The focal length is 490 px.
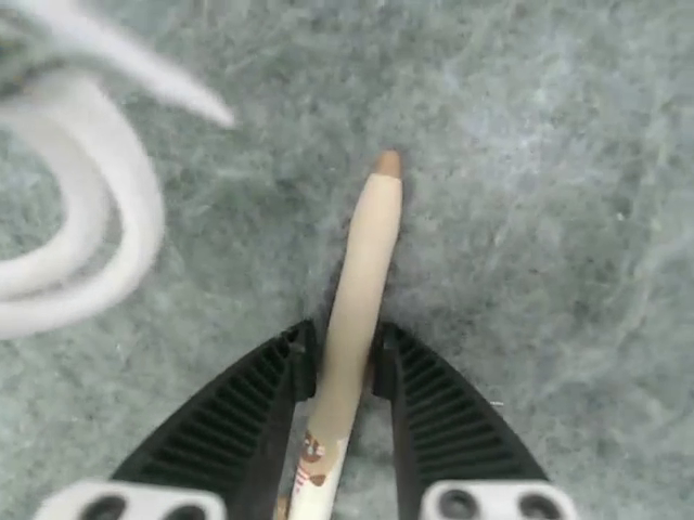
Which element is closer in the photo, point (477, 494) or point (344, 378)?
point (477, 494)

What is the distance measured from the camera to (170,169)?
129 millimetres

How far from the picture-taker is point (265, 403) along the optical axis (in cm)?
10.1

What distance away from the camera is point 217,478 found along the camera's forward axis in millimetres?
83

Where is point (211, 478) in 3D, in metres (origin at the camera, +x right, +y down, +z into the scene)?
(-0.025, 0.037, 0.083)

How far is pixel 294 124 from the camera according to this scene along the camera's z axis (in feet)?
0.403

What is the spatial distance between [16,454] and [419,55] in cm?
15.5

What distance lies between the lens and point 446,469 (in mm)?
84

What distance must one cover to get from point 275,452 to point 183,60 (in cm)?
9.8

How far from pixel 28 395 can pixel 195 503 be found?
9.4 centimetres

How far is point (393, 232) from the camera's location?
11.7 centimetres

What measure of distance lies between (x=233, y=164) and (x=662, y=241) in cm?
10.6

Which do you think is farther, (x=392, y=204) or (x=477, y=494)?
(x=392, y=204)

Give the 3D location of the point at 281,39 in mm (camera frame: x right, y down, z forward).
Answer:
(-19, -55, 121)

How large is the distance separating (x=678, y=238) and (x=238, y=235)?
0.107 metres

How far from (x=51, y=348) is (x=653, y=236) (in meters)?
0.159

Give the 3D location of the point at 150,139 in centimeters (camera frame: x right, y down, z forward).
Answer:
(-5.4, -3.2, 12.9)

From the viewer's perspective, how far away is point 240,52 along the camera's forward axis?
12.3 cm

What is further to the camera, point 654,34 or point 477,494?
point 654,34

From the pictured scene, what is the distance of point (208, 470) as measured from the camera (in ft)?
0.276

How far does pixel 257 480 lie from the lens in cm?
9.0
